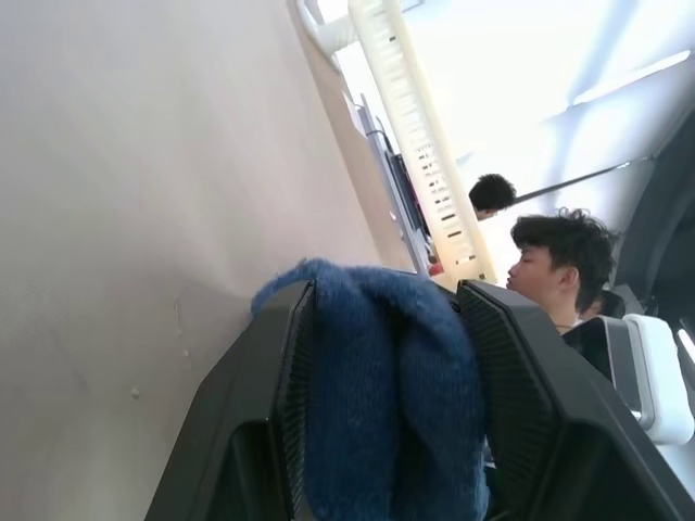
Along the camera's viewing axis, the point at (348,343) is 10.1cm out.
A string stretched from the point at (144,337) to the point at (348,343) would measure 4.5cm.
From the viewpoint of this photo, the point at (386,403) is 9.9cm away.
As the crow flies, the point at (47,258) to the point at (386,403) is 7.6cm.
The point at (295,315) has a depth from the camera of 8.5cm.
